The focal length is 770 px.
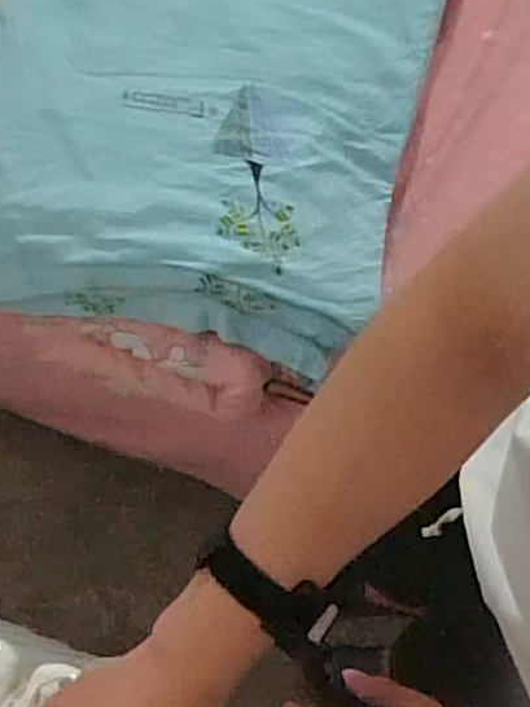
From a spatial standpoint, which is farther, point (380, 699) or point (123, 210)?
point (123, 210)

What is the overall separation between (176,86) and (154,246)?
7.75 inches

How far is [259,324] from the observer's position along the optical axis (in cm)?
86.2

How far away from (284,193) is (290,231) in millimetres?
43

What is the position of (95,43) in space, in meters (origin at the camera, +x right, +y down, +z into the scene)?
(-0.199, -0.352, 0.963)

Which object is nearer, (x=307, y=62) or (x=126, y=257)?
(x=126, y=257)

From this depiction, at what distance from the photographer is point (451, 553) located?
54.6 cm

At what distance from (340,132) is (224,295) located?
0.244m

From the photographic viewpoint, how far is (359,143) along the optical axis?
0.953m

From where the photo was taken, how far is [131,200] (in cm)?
87.3

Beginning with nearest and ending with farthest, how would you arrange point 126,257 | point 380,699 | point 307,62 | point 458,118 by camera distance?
point 380,699, point 126,257, point 307,62, point 458,118

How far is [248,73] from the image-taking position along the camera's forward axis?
92.9 cm

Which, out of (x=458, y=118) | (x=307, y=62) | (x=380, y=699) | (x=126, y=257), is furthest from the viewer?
(x=458, y=118)

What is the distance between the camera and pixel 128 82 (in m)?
0.924

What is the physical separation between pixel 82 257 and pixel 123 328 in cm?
10.6

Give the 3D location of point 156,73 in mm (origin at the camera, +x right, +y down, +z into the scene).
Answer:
(-124, -308, 929)

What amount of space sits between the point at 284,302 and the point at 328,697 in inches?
19.25

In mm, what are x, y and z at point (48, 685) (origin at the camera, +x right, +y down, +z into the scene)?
(-145, 221, 479)

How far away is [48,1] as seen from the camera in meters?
1.035

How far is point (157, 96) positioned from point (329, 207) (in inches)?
8.97

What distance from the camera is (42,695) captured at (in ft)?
1.562

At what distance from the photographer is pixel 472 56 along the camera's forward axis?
127.4cm

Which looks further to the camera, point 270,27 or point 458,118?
point 458,118
